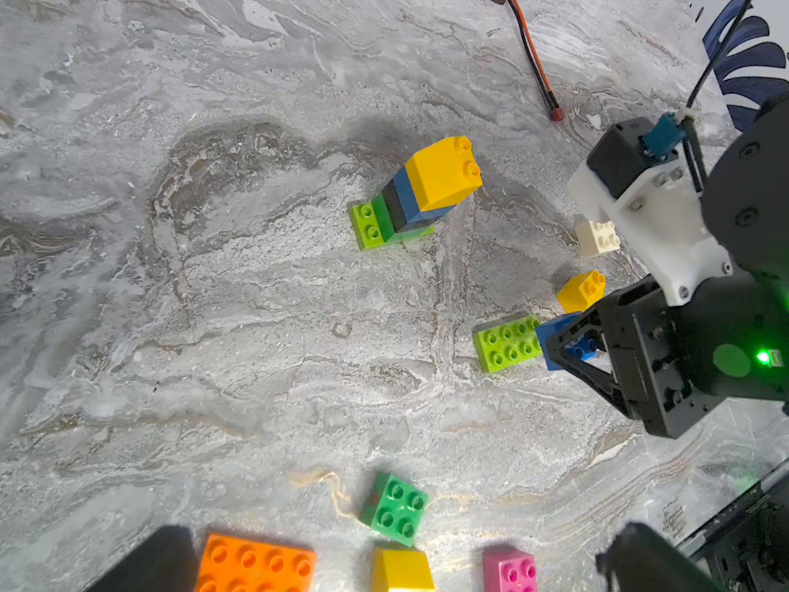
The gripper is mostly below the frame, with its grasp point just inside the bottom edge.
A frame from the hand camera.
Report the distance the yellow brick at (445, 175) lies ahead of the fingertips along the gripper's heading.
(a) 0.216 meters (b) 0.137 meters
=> (a) 0.216 meters
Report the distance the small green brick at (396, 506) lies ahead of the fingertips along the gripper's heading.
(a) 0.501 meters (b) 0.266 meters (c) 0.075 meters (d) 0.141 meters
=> (d) 0.141 meters
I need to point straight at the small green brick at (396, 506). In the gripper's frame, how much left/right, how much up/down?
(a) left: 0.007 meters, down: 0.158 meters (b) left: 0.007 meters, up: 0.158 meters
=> (a) left: 0.007 meters, down: 0.158 meters
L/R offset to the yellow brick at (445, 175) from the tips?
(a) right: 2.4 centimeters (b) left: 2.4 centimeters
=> (a) right: 2.4 centimeters
